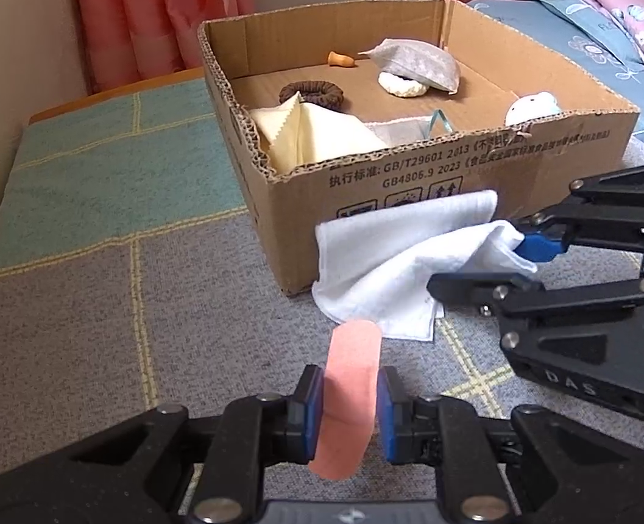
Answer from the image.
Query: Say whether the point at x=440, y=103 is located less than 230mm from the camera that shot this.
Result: No
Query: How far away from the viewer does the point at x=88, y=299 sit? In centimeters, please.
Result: About 23.1cm
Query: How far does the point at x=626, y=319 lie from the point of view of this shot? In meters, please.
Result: About 0.123m
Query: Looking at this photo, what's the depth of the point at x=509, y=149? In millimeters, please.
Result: About 212mm
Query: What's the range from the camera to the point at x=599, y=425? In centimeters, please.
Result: About 17.7cm
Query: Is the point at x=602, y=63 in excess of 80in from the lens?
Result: No
